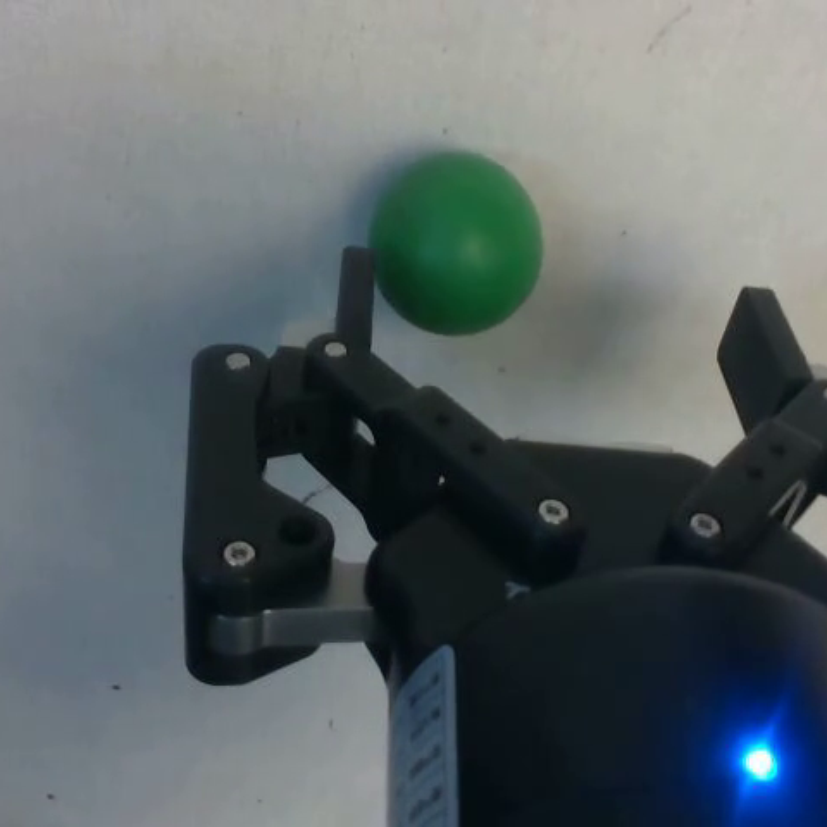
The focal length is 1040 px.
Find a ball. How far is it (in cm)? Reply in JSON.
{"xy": [457, 242], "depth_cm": 22.9}
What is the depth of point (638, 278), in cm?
28.5
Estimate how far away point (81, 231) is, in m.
0.275
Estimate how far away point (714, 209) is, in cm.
27.2
